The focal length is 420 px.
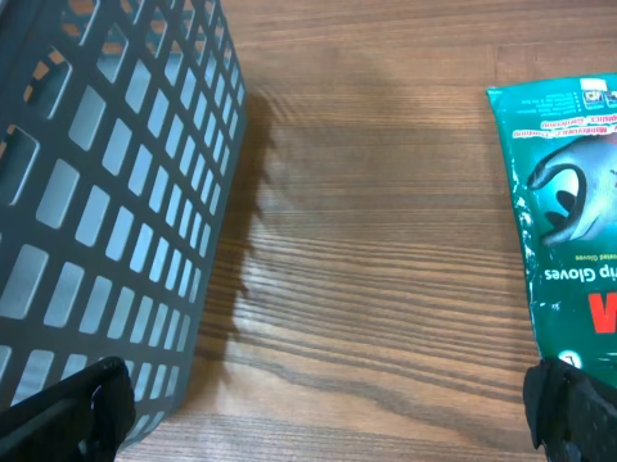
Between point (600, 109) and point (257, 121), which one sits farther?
point (257, 121)

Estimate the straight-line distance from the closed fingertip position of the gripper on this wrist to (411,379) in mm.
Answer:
249

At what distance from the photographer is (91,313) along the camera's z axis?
20.3 cm

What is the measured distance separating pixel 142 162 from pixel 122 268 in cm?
5.8

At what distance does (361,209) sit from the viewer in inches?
14.86

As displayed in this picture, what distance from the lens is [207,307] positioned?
37.5 centimetres

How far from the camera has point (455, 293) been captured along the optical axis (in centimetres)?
33.4

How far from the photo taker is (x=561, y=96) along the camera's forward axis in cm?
36.4

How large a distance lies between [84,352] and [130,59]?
0.469 ft

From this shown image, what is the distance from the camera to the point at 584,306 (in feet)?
0.970

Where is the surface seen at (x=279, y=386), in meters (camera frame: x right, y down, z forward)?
(-0.023, 0.126, 0.337)

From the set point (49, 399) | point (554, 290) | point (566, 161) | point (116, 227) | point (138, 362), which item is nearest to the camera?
point (49, 399)

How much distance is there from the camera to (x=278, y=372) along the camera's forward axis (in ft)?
1.119

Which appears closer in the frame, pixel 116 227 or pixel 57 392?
pixel 57 392

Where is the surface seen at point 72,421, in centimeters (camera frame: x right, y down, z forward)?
(-4.3, 3.5, 7.8)

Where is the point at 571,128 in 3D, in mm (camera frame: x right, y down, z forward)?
(230, -90, 349)

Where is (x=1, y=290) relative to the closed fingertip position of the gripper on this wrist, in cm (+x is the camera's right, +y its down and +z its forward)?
(-11.3, -1.3, 5.7)

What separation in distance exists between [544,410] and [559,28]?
451 mm

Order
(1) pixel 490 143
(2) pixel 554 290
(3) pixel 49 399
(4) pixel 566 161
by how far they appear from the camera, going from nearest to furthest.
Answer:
(3) pixel 49 399 → (2) pixel 554 290 → (4) pixel 566 161 → (1) pixel 490 143

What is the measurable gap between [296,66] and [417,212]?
216mm

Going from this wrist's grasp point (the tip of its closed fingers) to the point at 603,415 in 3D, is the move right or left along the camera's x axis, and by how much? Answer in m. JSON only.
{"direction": "right", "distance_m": 0.046}

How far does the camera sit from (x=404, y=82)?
419mm

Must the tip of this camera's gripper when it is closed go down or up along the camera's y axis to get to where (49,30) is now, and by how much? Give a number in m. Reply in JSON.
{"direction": "up", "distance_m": 0.109}

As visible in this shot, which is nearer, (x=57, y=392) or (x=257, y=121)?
(x=57, y=392)

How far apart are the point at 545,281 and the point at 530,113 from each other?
15.7 centimetres

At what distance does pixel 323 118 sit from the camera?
42.3 centimetres

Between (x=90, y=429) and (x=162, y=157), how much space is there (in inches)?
7.61
